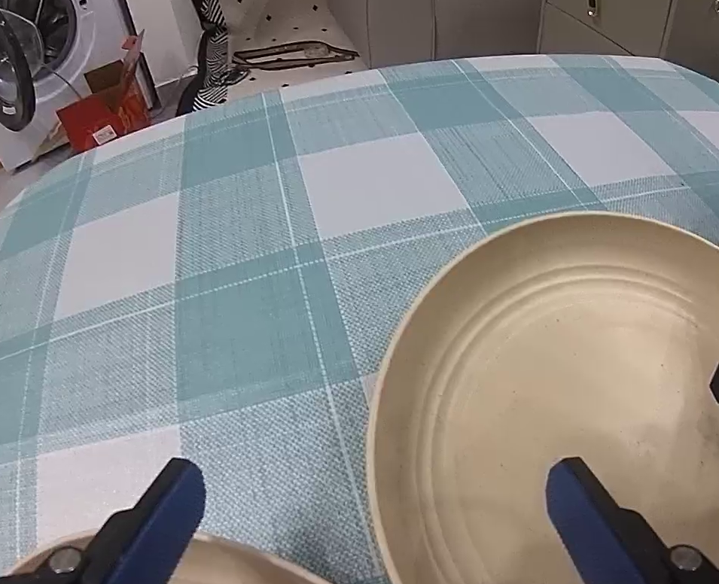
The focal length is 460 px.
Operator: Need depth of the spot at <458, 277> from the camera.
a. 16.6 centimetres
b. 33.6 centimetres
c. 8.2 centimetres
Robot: a.
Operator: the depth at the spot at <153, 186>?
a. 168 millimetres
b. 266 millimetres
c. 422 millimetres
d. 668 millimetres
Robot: b.
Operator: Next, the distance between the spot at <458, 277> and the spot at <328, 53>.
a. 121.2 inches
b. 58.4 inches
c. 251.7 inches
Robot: b.
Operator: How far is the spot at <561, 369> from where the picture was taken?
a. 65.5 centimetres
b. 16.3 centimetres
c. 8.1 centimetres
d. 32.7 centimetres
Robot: b.
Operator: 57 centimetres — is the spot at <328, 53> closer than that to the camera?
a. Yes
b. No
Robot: b.
